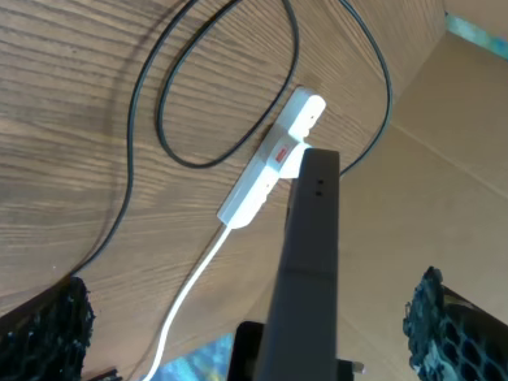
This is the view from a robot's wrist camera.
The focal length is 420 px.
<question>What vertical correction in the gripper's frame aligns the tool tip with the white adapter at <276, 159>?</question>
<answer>down by 16.2 centimetres</answer>
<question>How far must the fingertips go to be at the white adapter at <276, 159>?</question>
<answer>41.8 centimetres</answer>
